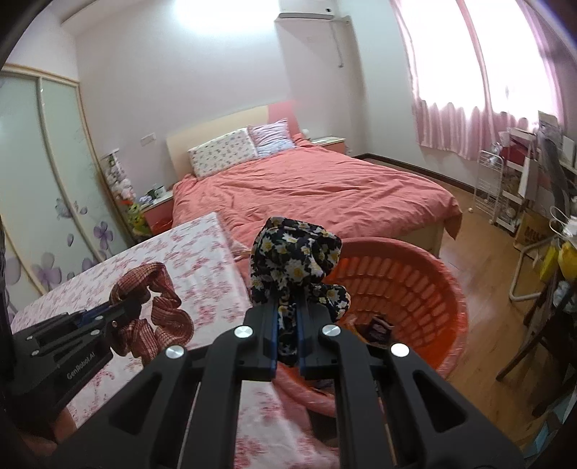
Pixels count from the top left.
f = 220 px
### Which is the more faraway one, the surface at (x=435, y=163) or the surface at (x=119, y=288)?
surface at (x=435, y=163)

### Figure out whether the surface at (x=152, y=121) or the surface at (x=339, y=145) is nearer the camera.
surface at (x=152, y=121)

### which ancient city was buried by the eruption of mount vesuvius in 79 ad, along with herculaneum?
pompeii

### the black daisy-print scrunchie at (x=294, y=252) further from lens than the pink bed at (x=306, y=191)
No

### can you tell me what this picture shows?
a bedroom with a pink-covered bed, a round orange-red basket and a table with a floral cover, while black gripper parts in front are near a couple of patterned scrunchies.

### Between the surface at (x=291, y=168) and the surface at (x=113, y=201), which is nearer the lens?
surface at (x=291, y=168)

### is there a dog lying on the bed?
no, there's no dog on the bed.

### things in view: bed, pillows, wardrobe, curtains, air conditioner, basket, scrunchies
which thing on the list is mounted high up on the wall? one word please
conditioner

